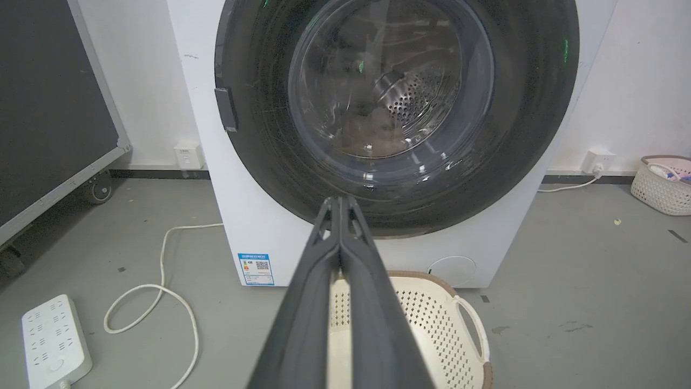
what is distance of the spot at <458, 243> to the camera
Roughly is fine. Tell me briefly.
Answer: The z-distance from the camera to the spot at <458, 243> is 57 cm.
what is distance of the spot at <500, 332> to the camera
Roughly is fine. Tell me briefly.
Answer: The z-distance from the camera to the spot at <500, 332> is 59 cm.
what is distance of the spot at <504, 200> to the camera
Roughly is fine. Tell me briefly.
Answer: The z-distance from the camera to the spot at <504, 200> is 50 cm.
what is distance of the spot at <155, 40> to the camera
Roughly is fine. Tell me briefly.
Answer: The z-distance from the camera to the spot at <155, 40> is 84 cm.
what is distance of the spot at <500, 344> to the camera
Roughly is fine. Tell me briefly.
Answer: The z-distance from the camera to the spot at <500, 344> is 57 cm.
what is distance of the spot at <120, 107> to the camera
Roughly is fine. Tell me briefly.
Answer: The z-distance from the camera to the spot at <120, 107> is 97 cm.
